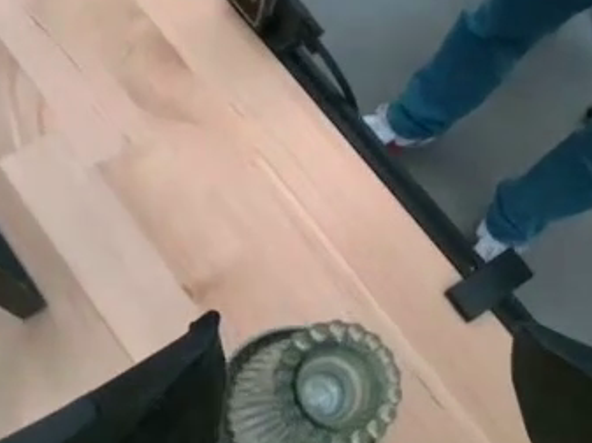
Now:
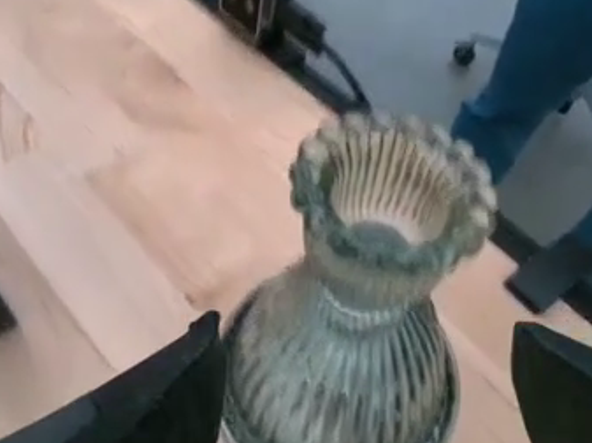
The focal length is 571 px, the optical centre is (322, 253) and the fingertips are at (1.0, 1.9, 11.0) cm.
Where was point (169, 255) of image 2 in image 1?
[171, 249]
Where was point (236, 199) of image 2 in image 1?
[230, 198]
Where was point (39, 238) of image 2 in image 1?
[60, 226]
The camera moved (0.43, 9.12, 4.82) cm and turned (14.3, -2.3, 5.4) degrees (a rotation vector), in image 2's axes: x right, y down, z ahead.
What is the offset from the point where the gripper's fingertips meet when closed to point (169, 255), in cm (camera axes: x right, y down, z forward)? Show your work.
Match in image 1: (171, 249)
Lens distortion: small
With the camera's turn undone = (171, 249) rotated by (-14.3, 2.3, -5.4) degrees = (198, 407)
Parallax in y = 407 - 255 = 152 px
Pixels from centre = 407 - 253 = 154 px
Depth = (focal length * move down - pixels from centre * move ahead) / parallax = (571 * 9.12 - 154 * 4.82) / 152 = (5207.52 - 742.28) / 152 = 4465.24 / 152 = 29.4 cm
Right of the camera = (x - centre x) * depth / focal length = (169 - 322) * 29.4 / 571 = -7.9 cm
Down from the camera = (y - centre y) * depth / focal length = (255 - 253) * 29.4 / 571 = 0.1 cm
From the fingertips = (right, down, depth) - fingertips = (-7.9, 0.1, 29.4) - (1.0, 1.9, 11.0) = (-8.9, -1.8, 18.4) cm
Would closing now pinch that exact spot? no
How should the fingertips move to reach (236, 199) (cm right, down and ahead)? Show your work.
Match in image 1: (230, 198)
Lens distortion: small
With the camera's turn undone = (230, 198) rotated by (-14.3, 2.3, -5.4) degrees = (255, 349)
Parallax in y = 349 - 199 = 150 px
Pixels from centre = 349 - 253 = 96 px
Depth = (focal length * move down - pixels from centre * move ahead) / parallax = (571 * 9.12 - 96 * 4.82) / 150 = (5207.52 - 462.72) / 150 = 4744.8 / 150 = 31.6 cm
Right of the camera = (x - centre x) * depth / focal length = (236 - 322) * 31.6 / 571 = -4.8 cm
Down from the camera = (y - centre y) * depth / focal length = (199 - 253) * 31.6 / 571 = -3.0 cm
From the fingertips = (right, down, depth) - fingertips = (-4.8, -3.0, 31.6) - (1.0, 1.9, 11.0) = (-5.8, -4.9, 20.6) cm
Would closing now pinch that exact spot? no
